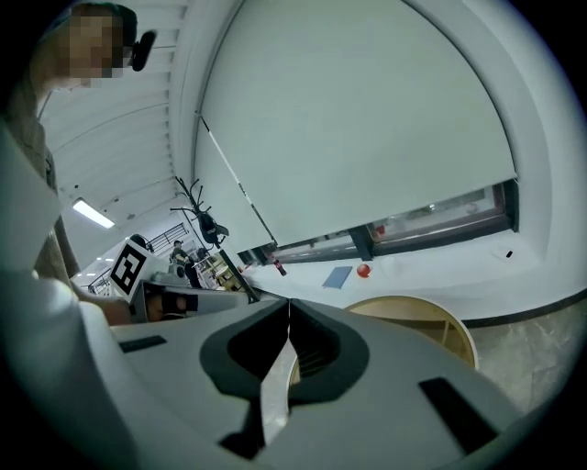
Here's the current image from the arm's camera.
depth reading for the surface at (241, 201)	58 in
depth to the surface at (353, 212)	28 in
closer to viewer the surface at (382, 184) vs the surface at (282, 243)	The surface at (382, 184)
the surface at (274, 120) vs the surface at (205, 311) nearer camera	The surface at (205, 311)
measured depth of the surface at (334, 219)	33 in
